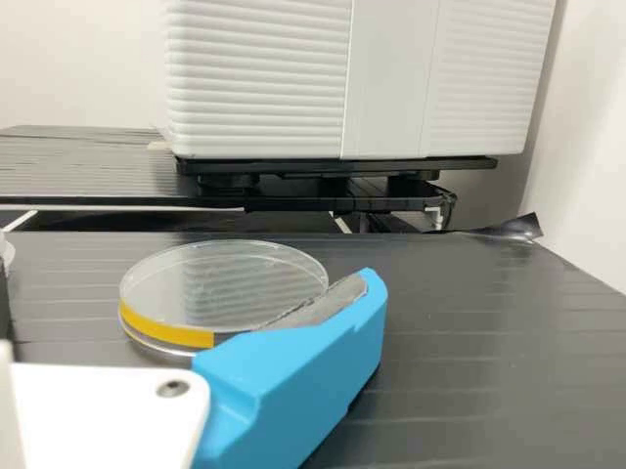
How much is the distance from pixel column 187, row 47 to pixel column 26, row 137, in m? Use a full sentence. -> Going straight from pixel column 187, row 47 to pixel column 26, row 137 covers 0.555 m.
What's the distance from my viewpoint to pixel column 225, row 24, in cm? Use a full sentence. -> From where the picture was taken, pixel column 225, row 24 is about 29.1 cm away.
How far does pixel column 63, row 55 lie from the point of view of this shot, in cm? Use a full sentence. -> Pixel column 63, row 55 is at a depth of 89.6 cm.
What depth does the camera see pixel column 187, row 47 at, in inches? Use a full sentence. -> The z-distance from the camera to pixel column 187, row 47 is 11.4 in.
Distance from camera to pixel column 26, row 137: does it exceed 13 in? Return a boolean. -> true
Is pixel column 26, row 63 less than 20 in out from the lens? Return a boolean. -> false
